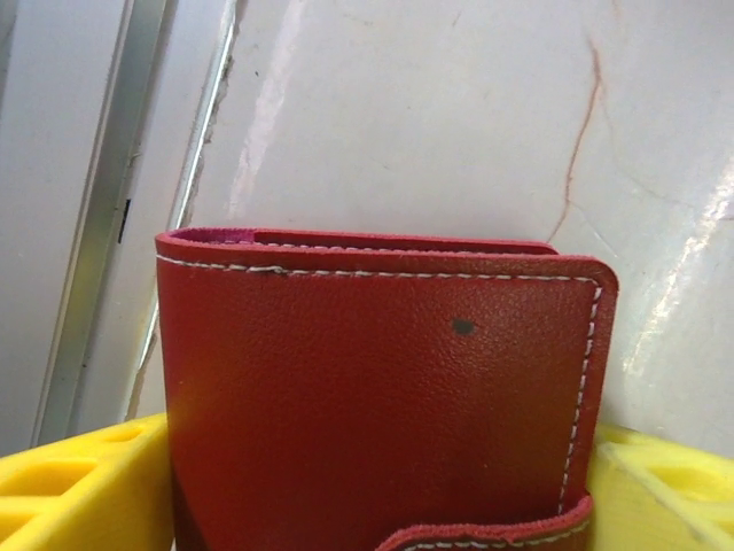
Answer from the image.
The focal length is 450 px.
Q: distance between the card holder at (x=379, y=392) and pixel (x=72, y=202) in centimeters? Number only.
7.3
Please tell me the depth of the card holder at (x=379, y=392) as seen from the camera. [centimeters] Number only.
6.4
How far is pixel (x=651, y=394) from where the picture was taken in centimeters? Number only.
8.8
